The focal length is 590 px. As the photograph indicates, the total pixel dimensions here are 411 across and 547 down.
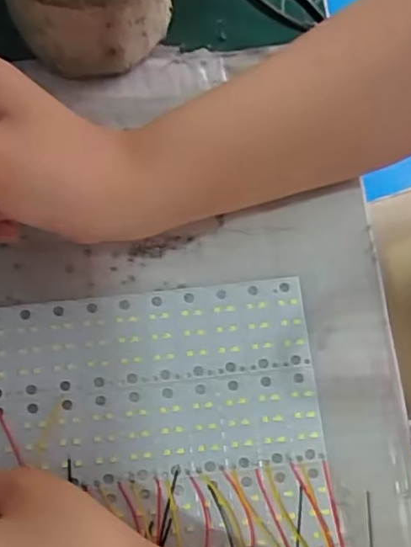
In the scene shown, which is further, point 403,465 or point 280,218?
point 280,218

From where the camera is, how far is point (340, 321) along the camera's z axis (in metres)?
0.297

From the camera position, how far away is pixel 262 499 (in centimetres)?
26.5

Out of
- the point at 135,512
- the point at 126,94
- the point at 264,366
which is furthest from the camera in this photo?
the point at 126,94

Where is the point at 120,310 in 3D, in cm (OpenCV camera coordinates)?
(-4.2, 1.9, 29.0)

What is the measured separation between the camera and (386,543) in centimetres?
26.4

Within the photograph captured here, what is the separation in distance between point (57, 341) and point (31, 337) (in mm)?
13

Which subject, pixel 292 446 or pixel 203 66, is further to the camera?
pixel 203 66

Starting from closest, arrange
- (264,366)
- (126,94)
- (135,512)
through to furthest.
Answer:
(135,512), (264,366), (126,94)

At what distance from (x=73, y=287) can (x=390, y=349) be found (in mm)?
161

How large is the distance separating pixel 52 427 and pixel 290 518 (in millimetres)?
120

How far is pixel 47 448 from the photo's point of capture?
0.265 meters

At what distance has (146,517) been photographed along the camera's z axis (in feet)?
0.849

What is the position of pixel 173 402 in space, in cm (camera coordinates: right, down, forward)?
(-1.5, 6.3, 27.8)

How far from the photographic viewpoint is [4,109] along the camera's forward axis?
239 millimetres

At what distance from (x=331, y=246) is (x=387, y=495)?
127 millimetres

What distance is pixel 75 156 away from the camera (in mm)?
243

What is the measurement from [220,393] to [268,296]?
54 mm

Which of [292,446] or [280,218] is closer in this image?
[292,446]

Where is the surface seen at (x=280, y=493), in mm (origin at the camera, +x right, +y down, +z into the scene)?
(35, 104, 267)

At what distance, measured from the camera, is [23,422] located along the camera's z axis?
0.268 m

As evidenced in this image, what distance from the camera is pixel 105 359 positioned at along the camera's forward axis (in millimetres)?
281

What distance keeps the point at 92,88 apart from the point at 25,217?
0.115 m
